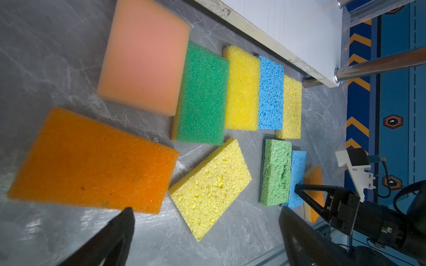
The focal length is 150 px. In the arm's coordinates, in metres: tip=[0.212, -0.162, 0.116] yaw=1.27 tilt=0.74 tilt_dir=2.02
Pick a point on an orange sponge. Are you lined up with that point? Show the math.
Orange sponge: at (92, 161)
Spot straight below the gripper: (162, 181)
Error right in the picture ≈ -0.061 m
Error up in the picture ≈ 0.026 m
Picture right, in the arm's axes = (cos(yaw), sin(yaw)) = (cos(1.27), sin(1.27)) = (0.296, 0.955)
Picture up, in the arm's axes = (-sin(yaw), cos(yaw)) = (-0.955, 0.296)
Move = error right * picture right + error up * picture up = -0.061 * (0.296, 0.955) + 0.026 * (-0.955, 0.296) = (-0.043, -0.051) m
Goal = tip + move = (0.212, -0.162) + (-0.043, -0.051) = (0.169, -0.213) m
Length of the move = sqrt((-0.043)^2 + (-0.051)^2) = 0.067 m
Lined up (within 0.02 m)? 0.067 >= 0.02, so no
